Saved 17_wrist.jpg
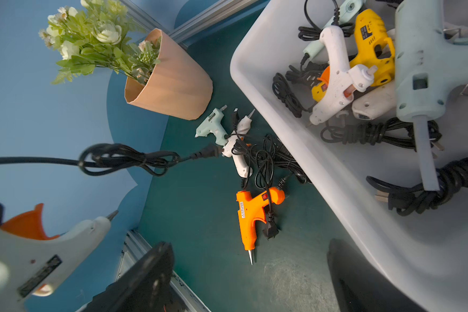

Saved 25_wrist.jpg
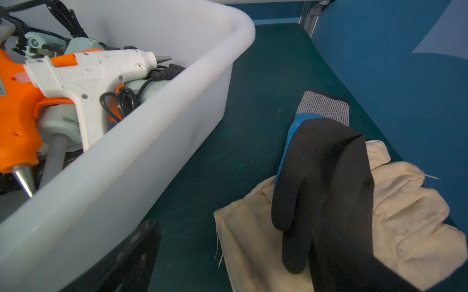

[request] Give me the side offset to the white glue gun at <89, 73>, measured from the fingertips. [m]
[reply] Left: 0.140 m.
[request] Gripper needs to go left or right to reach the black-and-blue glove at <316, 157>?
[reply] Right.
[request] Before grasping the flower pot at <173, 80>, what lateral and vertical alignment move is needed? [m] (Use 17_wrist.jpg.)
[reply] Left: 0.181 m / up: 0.038 m.
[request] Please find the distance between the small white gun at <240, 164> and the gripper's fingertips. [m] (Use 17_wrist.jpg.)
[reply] ~0.296 m.
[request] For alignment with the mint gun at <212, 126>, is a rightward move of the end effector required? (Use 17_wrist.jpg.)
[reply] No.
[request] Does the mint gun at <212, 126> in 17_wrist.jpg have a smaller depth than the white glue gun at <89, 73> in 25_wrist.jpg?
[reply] No.
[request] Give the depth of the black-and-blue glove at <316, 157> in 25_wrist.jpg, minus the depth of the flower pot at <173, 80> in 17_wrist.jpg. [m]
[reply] -0.235 m.
